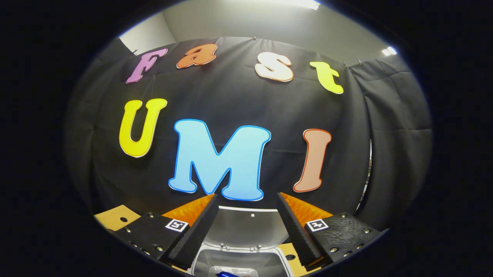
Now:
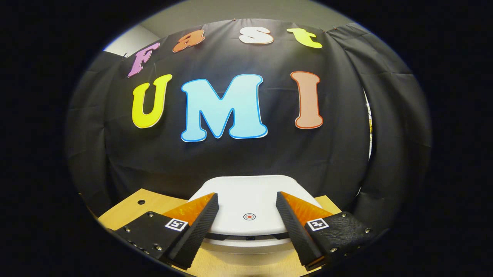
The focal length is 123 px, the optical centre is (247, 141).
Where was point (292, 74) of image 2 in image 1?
[304, 133]
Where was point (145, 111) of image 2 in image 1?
[133, 137]
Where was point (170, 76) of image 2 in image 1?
[165, 102]
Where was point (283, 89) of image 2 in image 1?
[291, 151]
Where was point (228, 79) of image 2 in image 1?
[230, 128]
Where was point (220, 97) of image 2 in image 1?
[217, 151]
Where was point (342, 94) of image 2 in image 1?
[349, 153]
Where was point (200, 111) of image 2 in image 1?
[192, 163]
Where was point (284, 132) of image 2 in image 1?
hidden
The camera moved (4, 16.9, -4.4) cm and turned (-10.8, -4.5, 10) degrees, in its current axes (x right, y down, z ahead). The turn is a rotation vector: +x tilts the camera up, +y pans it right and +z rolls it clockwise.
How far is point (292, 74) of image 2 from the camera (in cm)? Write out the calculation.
In image 1: (304, 133)
Lens distortion: too large to triangulate
Estimated depth ≈ 44.2 cm
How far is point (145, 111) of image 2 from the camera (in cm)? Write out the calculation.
In image 1: (133, 137)
Lens distortion: too large to triangulate
Estimated depth ≈ 45.4 cm
